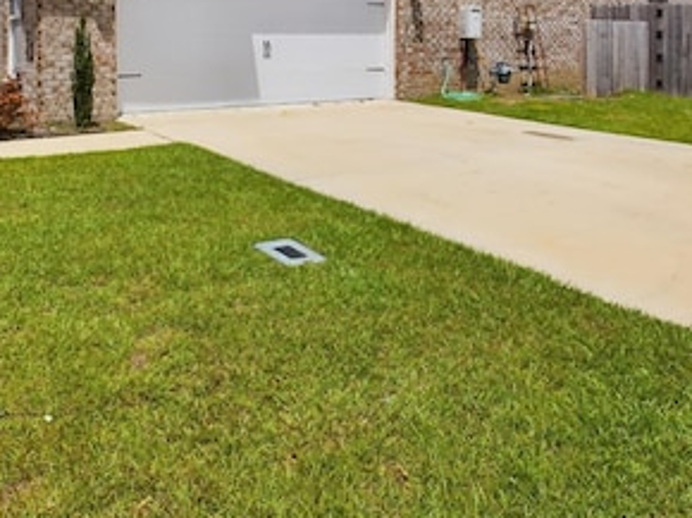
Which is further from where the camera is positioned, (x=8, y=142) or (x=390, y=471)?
(x=8, y=142)

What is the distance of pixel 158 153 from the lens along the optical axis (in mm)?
7329

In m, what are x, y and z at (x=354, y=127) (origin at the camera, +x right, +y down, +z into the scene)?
(0.10, -1.83, 9.78)

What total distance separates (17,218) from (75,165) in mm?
1943

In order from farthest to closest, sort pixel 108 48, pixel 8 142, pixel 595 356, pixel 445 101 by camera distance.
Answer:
1. pixel 445 101
2. pixel 108 48
3. pixel 8 142
4. pixel 595 356

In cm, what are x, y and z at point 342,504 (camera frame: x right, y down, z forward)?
(-2, 70, 223)

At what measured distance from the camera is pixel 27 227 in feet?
15.4

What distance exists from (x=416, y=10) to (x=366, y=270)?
10.7m

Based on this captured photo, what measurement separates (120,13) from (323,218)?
22.3ft

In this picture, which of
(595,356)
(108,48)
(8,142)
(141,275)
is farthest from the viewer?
(108,48)

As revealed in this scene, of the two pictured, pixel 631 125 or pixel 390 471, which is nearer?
pixel 390 471

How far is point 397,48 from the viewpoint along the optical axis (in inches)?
528

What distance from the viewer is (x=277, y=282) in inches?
154

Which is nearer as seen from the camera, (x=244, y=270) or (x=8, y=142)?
(x=244, y=270)

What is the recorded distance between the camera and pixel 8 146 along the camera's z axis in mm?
8016

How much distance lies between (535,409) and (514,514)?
24.9 inches

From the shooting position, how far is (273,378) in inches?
116

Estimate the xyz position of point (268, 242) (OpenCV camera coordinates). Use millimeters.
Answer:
(-507, -123, 4595)

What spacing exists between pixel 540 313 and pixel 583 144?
5709mm

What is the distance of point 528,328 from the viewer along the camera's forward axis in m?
3.51

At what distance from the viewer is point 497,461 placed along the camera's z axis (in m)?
2.49

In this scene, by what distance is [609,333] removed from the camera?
3.49m

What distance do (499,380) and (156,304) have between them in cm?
168
